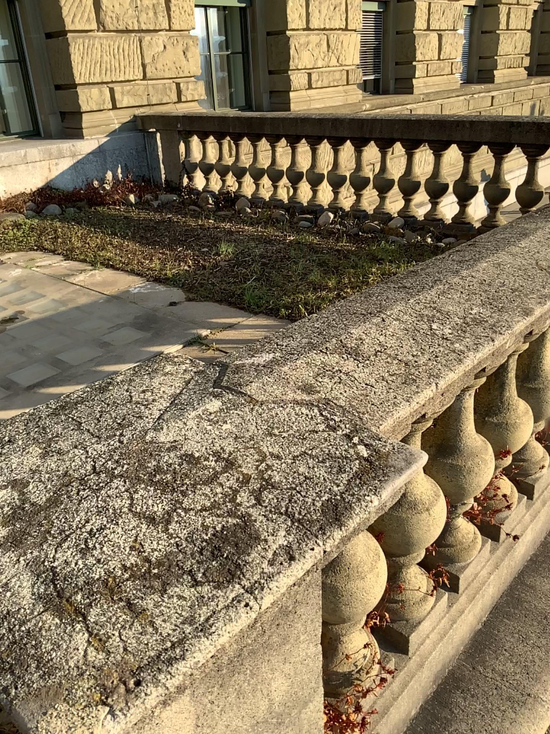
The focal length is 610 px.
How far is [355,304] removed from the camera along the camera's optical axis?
46.9 inches

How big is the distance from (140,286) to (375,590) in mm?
2936

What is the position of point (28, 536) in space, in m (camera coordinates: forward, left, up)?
(0.65, 0.26, -0.19)

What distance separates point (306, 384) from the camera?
3.04 ft

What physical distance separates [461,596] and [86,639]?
141 cm

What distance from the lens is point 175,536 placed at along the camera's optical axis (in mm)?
642

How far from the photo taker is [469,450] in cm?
163

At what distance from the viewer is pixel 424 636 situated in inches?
61.8

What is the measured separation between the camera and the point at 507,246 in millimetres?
1538

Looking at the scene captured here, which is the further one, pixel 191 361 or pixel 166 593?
pixel 191 361

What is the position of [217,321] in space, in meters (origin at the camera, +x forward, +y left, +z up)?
(3.15, 0.29, 0.20)

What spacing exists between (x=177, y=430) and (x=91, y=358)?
2264 mm

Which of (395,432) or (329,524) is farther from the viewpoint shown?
(395,432)

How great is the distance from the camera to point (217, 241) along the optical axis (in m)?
4.71

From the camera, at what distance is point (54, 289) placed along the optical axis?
390 cm

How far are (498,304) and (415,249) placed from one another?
3253mm

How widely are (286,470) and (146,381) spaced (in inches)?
12.7

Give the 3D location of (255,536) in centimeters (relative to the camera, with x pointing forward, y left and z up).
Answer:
(64, 2, -19)

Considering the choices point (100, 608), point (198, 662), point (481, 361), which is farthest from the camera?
point (481, 361)

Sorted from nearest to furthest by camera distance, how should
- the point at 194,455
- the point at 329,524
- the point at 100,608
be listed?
the point at 100,608
the point at 329,524
the point at 194,455

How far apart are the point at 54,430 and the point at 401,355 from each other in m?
0.55

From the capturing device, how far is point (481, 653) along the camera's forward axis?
5.64 feet

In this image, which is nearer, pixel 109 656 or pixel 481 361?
pixel 109 656
